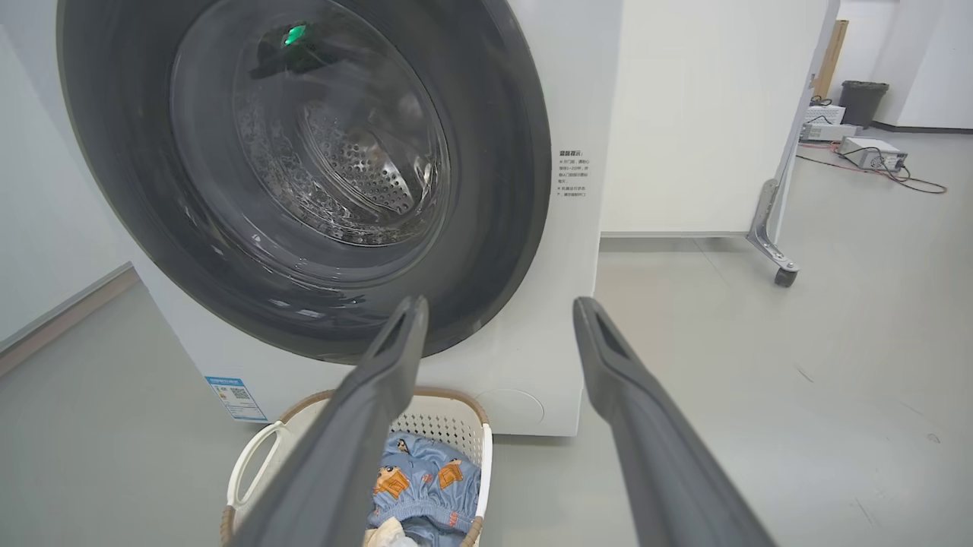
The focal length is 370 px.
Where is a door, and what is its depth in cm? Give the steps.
Position in the image: (502, 189)
Opposite edges: (97, 181), (550, 181)
Span in the image = 550 - 97 = 453 px
Actual span ≈ 38.9 cm
Depth = focal length * actual span / span in the image = 370 * 38.9 / 453 = 31.8 cm
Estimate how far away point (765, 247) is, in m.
1.04
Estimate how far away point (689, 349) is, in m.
0.80
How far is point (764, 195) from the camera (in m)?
1.03
